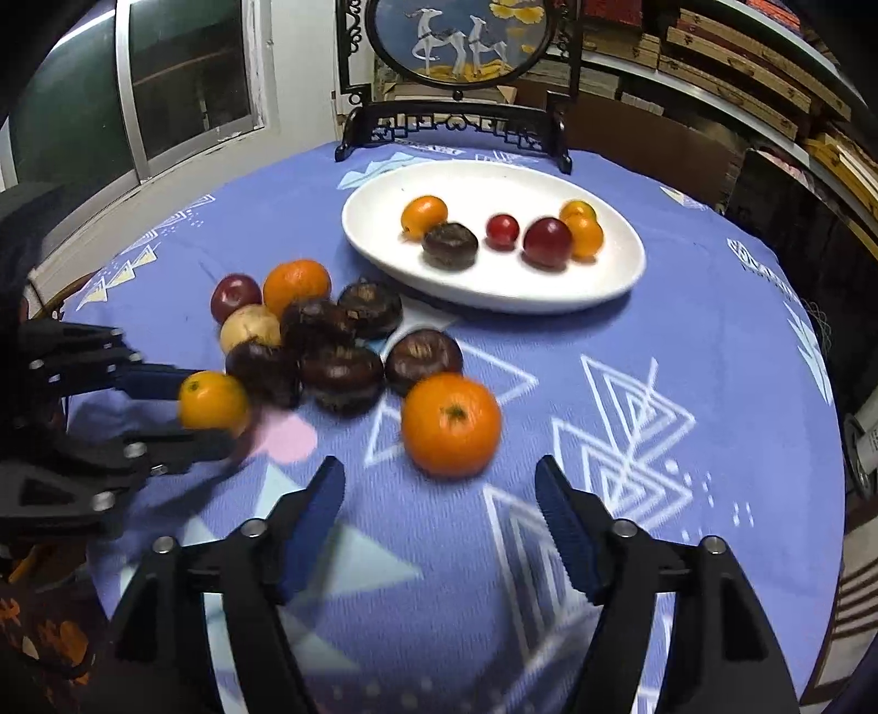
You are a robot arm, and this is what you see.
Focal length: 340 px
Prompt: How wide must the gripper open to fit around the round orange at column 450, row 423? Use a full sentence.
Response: Side to side, the width of the round orange at column 450, row 423 is about 4.1cm.

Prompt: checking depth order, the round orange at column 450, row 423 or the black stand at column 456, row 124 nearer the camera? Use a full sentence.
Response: Comparing how far the round orange at column 450, row 423 and the black stand at column 456, row 124 are from the camera, the nearer is the round orange.

